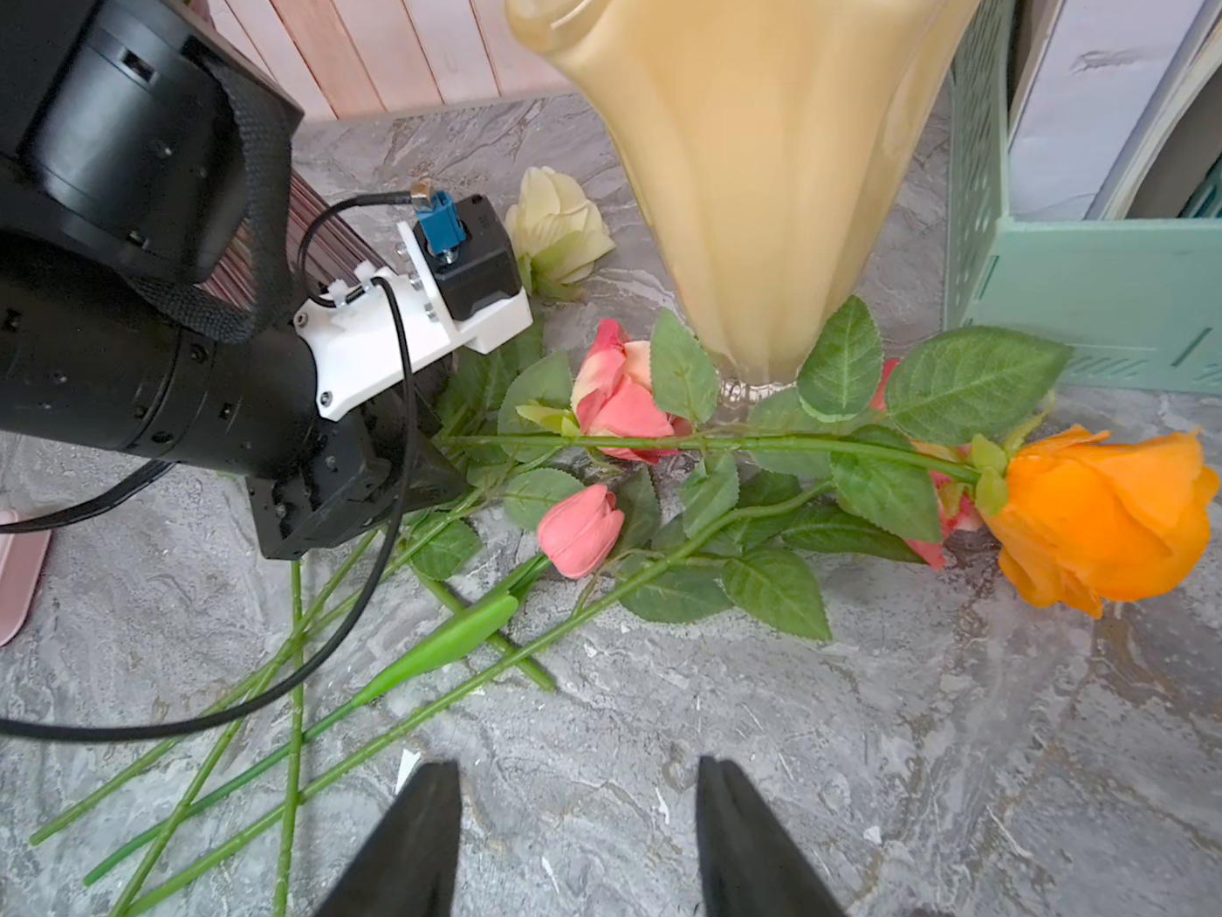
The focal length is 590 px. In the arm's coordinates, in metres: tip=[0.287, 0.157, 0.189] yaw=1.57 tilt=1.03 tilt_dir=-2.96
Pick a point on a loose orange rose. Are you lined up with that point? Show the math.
Loose orange rose: at (1101, 521)
Spot straight below the gripper: (713, 817)
Gap right in the picture ≈ 0.146 m
Gap up in the picture ≈ 0.081 m
Picture right, in the arm's axes = (cos(yaw), sin(yaw)) = (cos(1.57), sin(1.57)) = (0.001, 1.000)
Picture up, in the arm's axes = (-sin(yaw), cos(yaw)) = (-1.000, 0.001)
Move = gap right * picture right + gap up * picture up = 0.146 * (0.001, 1.000) + 0.081 * (-1.000, 0.001) = (-0.081, 0.146) m
New position = tip + move = (0.287, 0.157) + (-0.081, 0.146) = (0.206, 0.303) m
Distance to move = sqrt((-0.081)^2 + 0.146^2) = 0.167 m
Lined up (within 0.02 m)? 0.167 >= 0.02, so no
